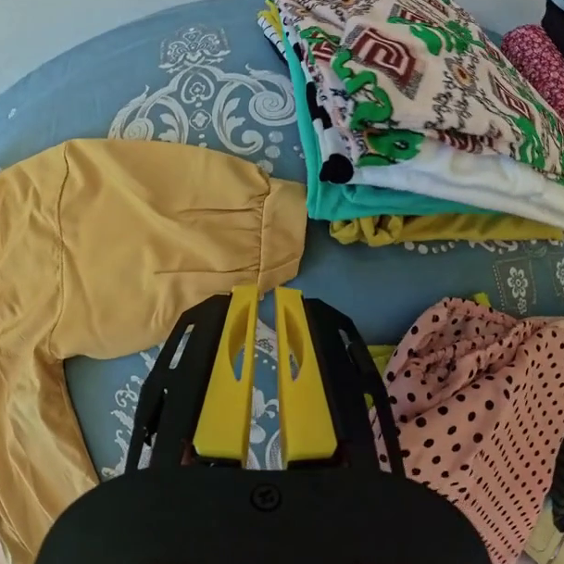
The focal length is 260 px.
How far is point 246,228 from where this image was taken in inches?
10.03

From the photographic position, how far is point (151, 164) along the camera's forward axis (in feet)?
0.882

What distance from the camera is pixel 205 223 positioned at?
0.843ft

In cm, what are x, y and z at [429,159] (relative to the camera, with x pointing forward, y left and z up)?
(11.9, -7.9, 6.6)

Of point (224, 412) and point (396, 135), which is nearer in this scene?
point (224, 412)

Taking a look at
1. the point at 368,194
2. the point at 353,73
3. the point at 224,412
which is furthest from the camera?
the point at 368,194

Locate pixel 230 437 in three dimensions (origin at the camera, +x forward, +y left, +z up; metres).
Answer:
(0.059, 0.013, -0.040)

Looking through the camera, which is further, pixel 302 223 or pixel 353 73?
pixel 302 223

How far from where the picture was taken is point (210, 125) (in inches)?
11.51

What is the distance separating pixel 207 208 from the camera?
10.16 inches

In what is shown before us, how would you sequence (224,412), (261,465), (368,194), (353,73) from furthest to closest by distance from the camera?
(261,465) → (368,194) → (353,73) → (224,412)

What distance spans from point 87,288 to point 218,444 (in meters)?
0.294

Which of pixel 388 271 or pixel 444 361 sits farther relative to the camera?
pixel 388 271

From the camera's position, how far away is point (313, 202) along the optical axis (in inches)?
8.42

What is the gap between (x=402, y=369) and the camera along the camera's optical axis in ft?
0.680

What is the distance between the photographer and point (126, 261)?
0.843 ft

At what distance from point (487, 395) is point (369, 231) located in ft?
0.559

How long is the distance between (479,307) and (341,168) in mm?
205

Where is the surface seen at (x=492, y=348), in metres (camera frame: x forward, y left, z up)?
(0.180, -0.185, -0.054)

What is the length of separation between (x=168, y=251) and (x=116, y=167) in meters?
0.144

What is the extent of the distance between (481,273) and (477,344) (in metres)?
0.113

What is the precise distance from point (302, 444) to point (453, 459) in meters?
0.197

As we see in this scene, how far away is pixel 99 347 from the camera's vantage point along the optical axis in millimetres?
250
